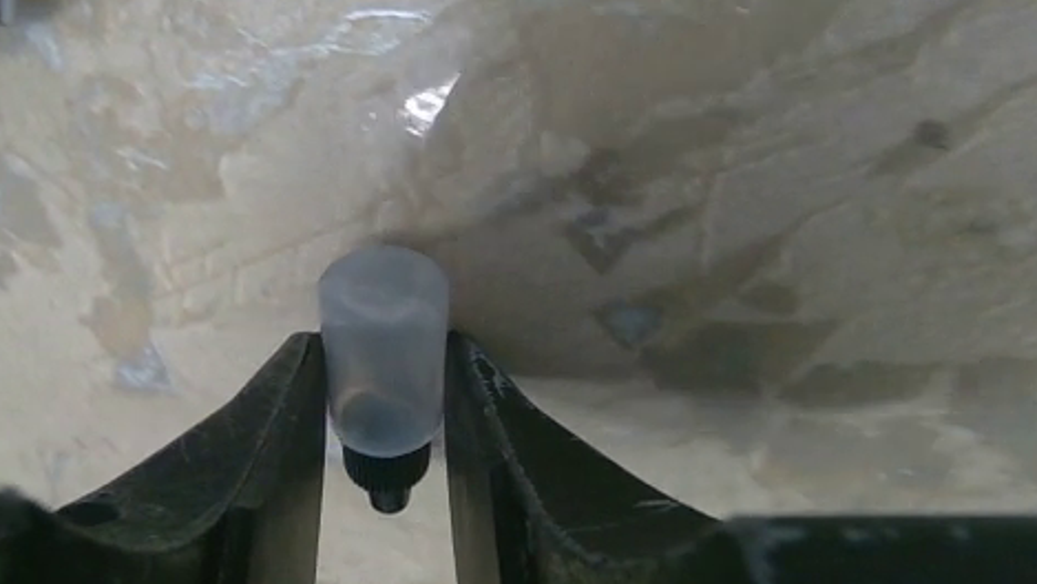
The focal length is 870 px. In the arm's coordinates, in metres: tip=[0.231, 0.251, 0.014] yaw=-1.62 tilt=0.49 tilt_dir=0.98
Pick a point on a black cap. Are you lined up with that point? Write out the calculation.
Black cap: pixel (390, 478)
Going straight down, the gripper lands at: (387, 355)
Error right in the picture ≈ 0.005 m
Error up in the picture ≈ -0.020 m
Picture right, in the arm's axes = (cos(yaw), sin(yaw)) = (cos(-1.62), sin(-1.62)) = (-0.049, -0.999)
Picture up, in the arm's axes = (-sin(yaw), cos(yaw)) = (0.999, -0.049)
Move = error right × picture right + error up × picture up = 0.005 × (-0.049, -0.999) + (-0.020) × (0.999, -0.049) = (-0.020, -0.004) m
Goal = tip + move = (0.231, 0.251) + (-0.020, -0.004) = (0.211, 0.247) m
Length of the move = √((-0.020)² + (-0.004)²) = 0.02040 m
Lined up (within 0.02 m)? 0.02040 ≥ 0.02, so no
